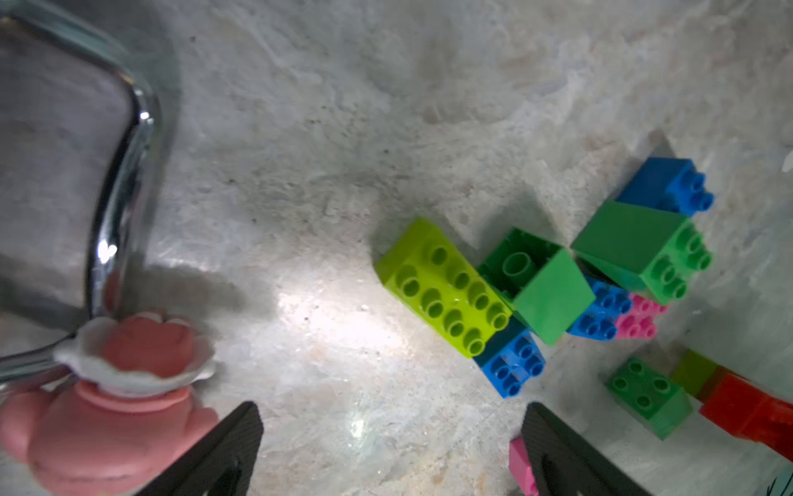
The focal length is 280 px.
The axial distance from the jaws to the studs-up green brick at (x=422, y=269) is 1.5 inches.
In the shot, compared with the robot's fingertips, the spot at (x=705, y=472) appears lower.
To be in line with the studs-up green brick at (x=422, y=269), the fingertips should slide 0.5 inches right.
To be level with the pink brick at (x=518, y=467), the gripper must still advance 2.2 inches.
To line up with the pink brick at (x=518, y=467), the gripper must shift right.
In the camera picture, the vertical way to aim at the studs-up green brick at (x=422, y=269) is up.
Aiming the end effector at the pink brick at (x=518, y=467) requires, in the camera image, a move down.
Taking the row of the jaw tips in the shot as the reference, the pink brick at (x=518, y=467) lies below it.
